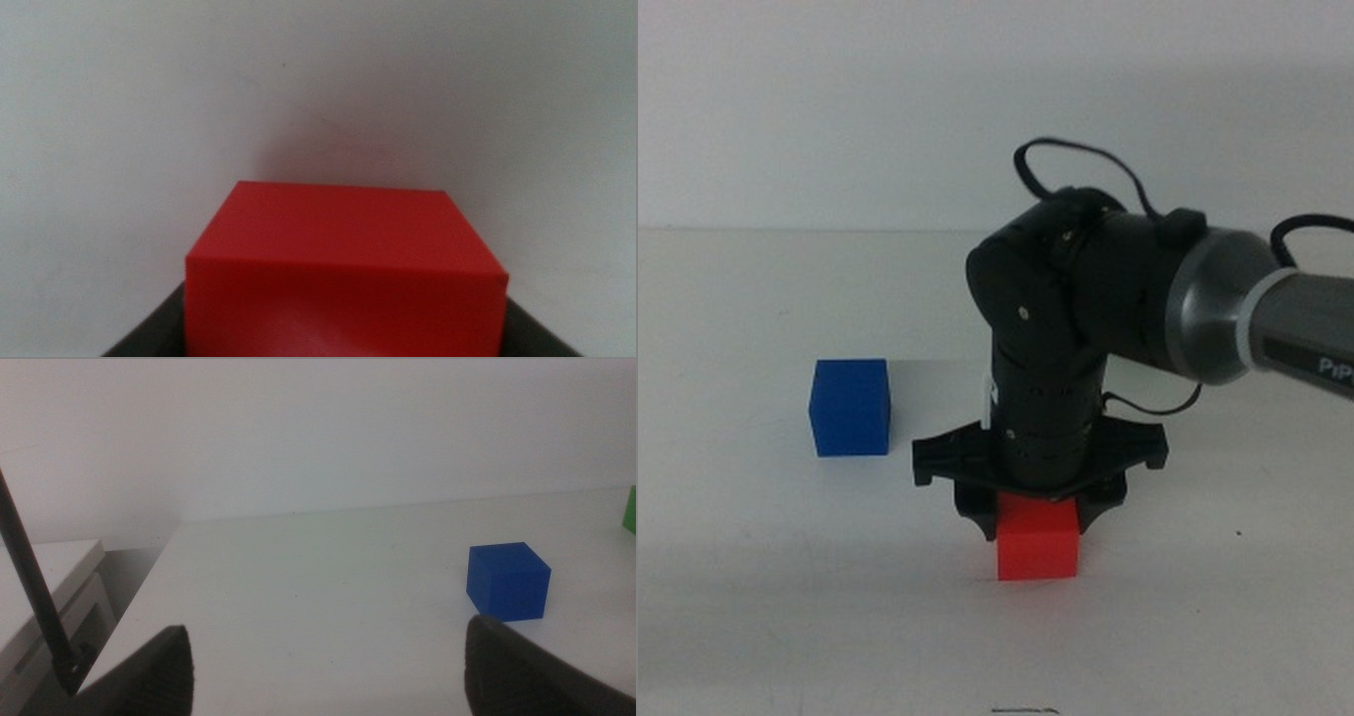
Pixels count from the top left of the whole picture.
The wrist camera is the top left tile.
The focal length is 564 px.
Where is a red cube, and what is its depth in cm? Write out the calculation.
Pixel: (342, 288)
Edge pixels: (185, 289), (505, 289)
Apparent span = 505 − 185 = 320 px
Actual span ≈ 5.2 cm
Distance from the camera = focal length × actual span / apparent span = 564 × 5.2 / 320 = 9.2 cm
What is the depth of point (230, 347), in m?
0.09
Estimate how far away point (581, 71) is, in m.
0.14
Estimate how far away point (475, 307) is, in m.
0.09
